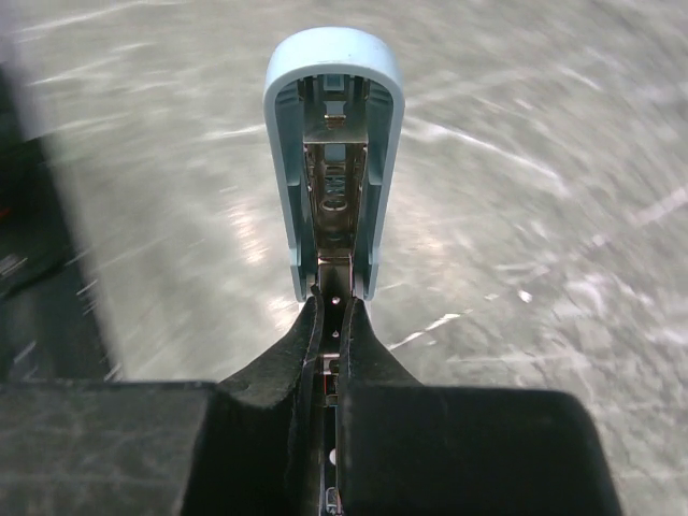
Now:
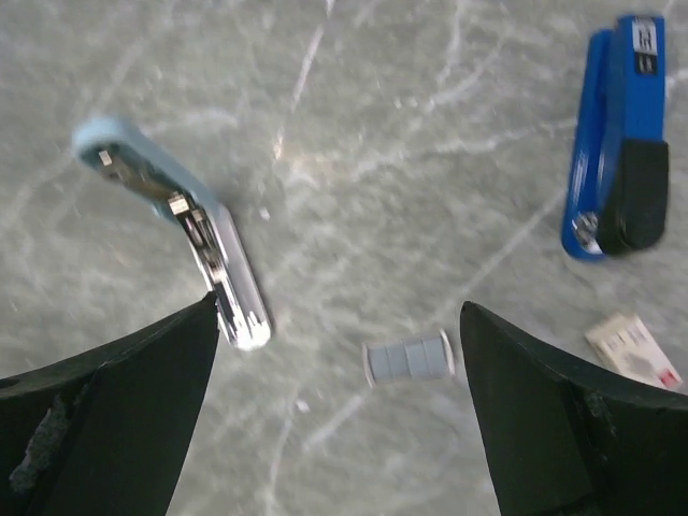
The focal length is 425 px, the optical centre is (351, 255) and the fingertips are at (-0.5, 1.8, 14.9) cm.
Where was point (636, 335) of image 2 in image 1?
out of view
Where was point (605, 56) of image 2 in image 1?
out of view
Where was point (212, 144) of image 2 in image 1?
[524, 195]
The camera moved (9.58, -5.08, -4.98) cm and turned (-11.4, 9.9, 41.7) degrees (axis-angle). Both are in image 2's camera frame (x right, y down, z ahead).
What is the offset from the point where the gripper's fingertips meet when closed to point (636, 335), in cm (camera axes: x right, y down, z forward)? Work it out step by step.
Same point in image 1: out of view, so can't triangulate
Estimated depth ≈ 27.5 cm
Right of the camera ≈ 18.7 cm
Down from the camera ≈ 5.3 cm
Offset = (right, down, depth) − fingertips = (18.7, 5.3, 27.5) − (-0.5, 1.8, 14.9) = (19.2, 3.5, 12.6) cm
Between the fingers? no
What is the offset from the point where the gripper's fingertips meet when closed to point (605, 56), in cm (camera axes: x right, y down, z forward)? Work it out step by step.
Same point in image 1: out of view, so can't triangulate
Estimated depth ≈ 27.1 cm
Right of the camera ≈ 16.4 cm
Down from the camera ≈ -12.9 cm
Offset = (right, down, depth) − fingertips = (16.4, -12.9, 27.1) − (-0.5, 1.8, 14.9) = (16.9, -14.7, 12.2) cm
Between the fingers? no
